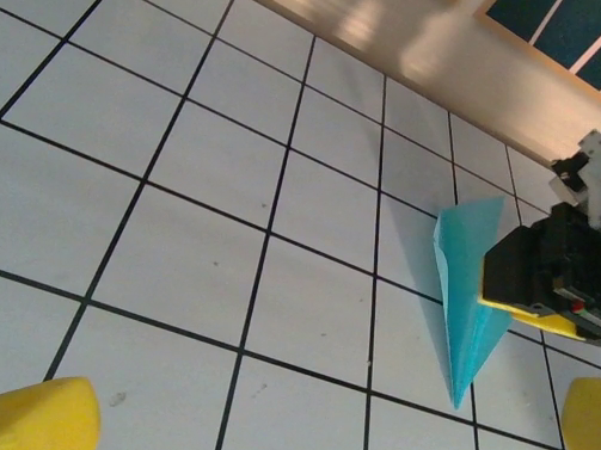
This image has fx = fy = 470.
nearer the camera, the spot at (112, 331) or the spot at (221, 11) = The spot at (112, 331).
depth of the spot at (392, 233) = 43.8 cm.
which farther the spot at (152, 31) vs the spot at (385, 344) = The spot at (152, 31).
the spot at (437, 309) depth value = 41.2 cm.
